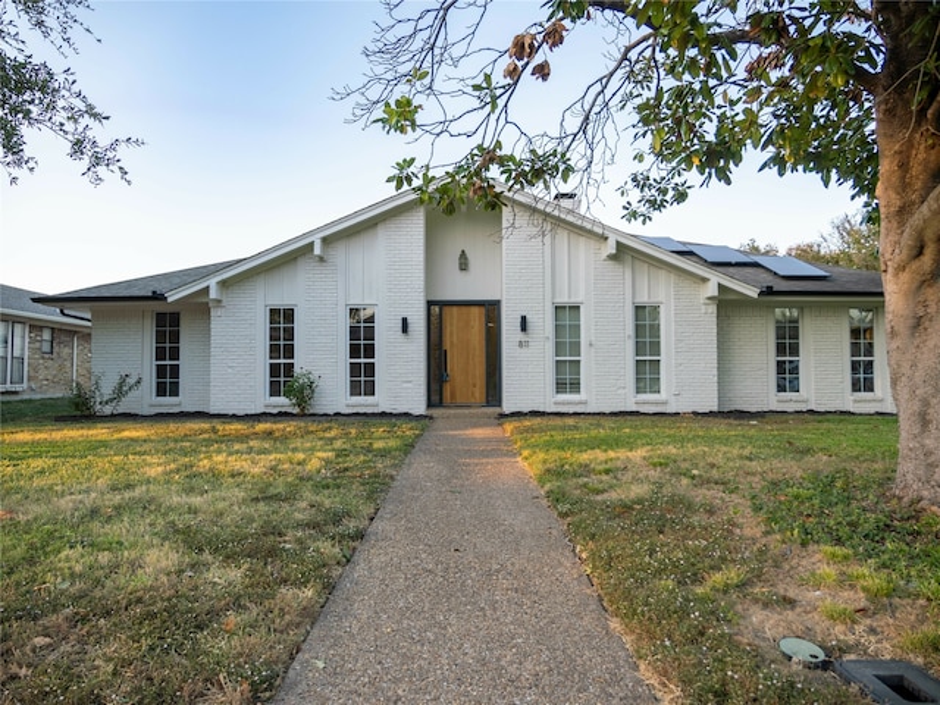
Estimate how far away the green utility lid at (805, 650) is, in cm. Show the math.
Edge pixels: (777, 642), (826, 661)
True size ≈ 23.1 cm
Size in the image = √((826 - 777)² + (661 - 642)²) = 53 px
Focal length ≈ 540 px
Depth = focal length · true size / size in the image = 540 · 23.1 / 53 = 235.4 cm
